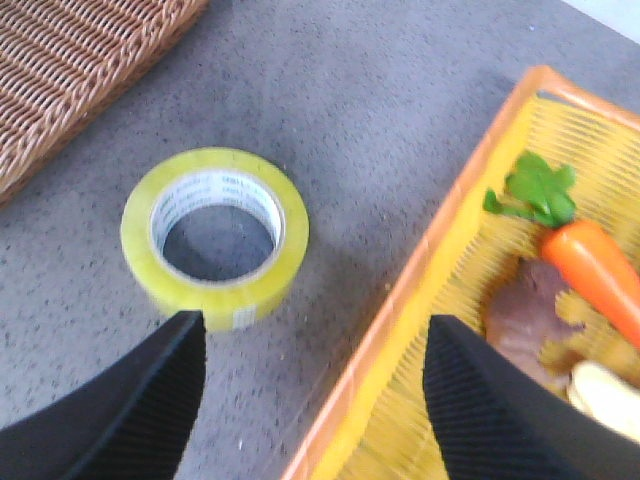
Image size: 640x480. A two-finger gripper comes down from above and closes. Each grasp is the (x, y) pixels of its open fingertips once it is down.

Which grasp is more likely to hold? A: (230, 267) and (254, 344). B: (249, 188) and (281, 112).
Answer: A

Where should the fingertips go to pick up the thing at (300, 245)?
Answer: [[254, 240], [317, 237]]

